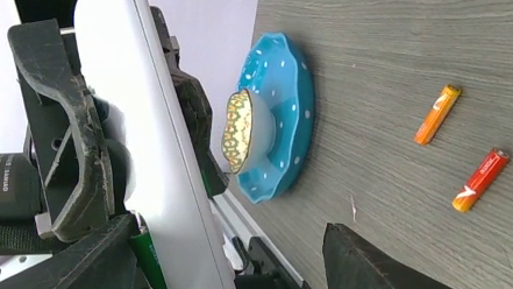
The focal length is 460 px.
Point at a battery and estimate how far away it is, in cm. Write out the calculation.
Location: (497, 160)
Opposite edges: (458, 210), (503, 151)
Size in the image = sqrt((503 - 458)^2 + (210 - 151)^2) = 74 px
True size: about 4.3 cm
Depth = focal length * true size / size in the image = 460 * 4.3 / 74 = 26.7 cm
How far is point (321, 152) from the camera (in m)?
0.442
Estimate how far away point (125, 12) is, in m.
0.119
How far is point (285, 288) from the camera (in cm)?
47.8
